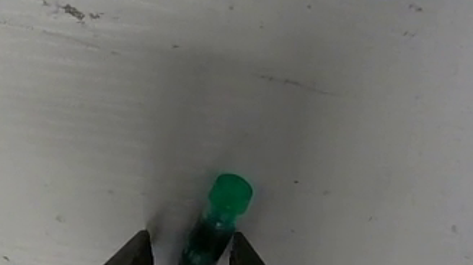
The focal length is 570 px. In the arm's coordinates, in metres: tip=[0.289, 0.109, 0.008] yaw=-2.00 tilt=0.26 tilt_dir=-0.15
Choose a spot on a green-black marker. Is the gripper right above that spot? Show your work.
Green-black marker: pixel (231, 192)
Where the gripper would land: (189, 245)
Error right in the image ≈ 0.011 m
Error up in the image ≈ 0.022 m
Image right, in the arm's axes = (cos(yaw), sin(yaw)) = (cos(-2.00), sin(-2.00)) = (-0.416, -0.909)
Image up, in the arm's axes = (-sin(yaw), cos(yaw)) = (0.909, -0.416)
Move = error right · image right + error up · image up = 0.011 · (-0.416, -0.909) + 0.022 · (0.909, -0.416) = (0.015, -0.019) m
Target = tip + move = (0.289, 0.109) + (0.015, -0.019) = (0.304, 0.090) m
Length of the move = √(0.015² + (-0.019)²) = 0.024 m
Lined up (within 0.02 m)? 0.024 ≥ 0.02, so no
